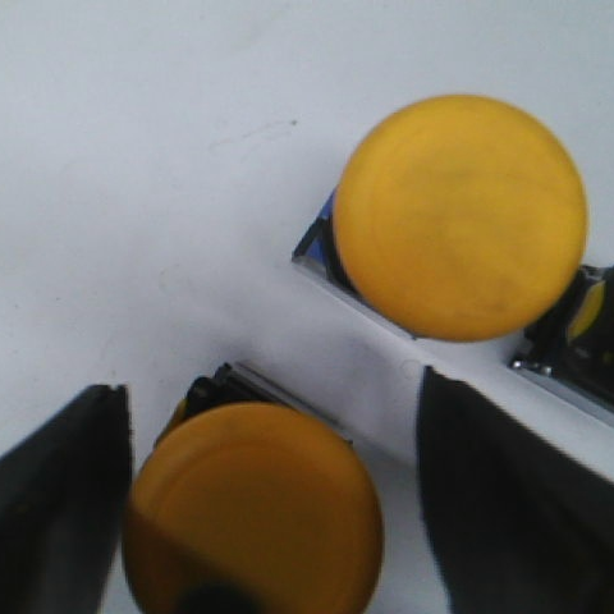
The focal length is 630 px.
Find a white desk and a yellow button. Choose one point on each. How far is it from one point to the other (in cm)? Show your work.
White desk: pixel (68, 218), depth ~ 17.0 cm
Yellow button: pixel (252, 513), depth ~ 9.1 cm
Gap in the image plane ~ 7.2 cm
Depth gap = 17.0 - 9.1 = 7.9 cm
Straight-line distance = sqrt(gap in the image plane**2 + depth gap**2) = sqrt(7.2**2 + 7.9**2) = 10.7 cm
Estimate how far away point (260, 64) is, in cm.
17.3
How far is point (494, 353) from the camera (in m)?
0.169
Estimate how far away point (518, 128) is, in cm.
9.6
